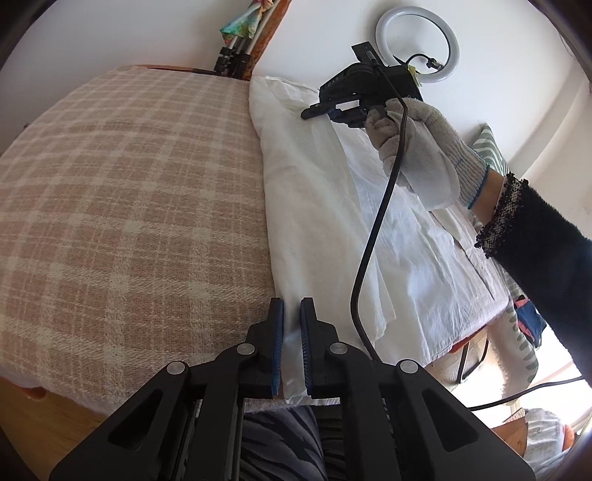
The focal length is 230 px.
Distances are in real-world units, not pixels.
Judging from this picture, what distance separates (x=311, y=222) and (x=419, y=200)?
33.1 cm

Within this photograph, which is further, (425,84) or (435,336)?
(425,84)

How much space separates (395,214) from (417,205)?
0.136 meters

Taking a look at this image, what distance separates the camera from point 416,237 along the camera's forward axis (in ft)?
0.902

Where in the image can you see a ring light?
(417, 44)

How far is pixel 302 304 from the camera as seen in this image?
0.118 metres

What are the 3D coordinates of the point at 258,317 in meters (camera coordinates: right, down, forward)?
(-0.020, 0.041, 0.125)

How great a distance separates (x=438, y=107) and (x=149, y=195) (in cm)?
92.4

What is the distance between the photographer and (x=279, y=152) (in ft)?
0.697

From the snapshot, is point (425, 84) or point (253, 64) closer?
point (253, 64)

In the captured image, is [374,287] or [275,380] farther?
[374,287]

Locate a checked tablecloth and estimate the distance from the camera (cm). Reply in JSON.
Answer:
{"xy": [130, 192], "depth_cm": 13.3}

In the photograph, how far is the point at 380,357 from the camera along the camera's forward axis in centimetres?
13.5

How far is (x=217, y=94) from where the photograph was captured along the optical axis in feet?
1.025

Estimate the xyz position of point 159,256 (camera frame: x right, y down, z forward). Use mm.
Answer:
(-79, 7, 119)

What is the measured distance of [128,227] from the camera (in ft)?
0.390

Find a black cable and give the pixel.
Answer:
(374, 237)

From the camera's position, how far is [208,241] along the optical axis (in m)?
0.141

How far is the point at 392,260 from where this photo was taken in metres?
0.210

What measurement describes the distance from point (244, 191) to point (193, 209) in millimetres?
50
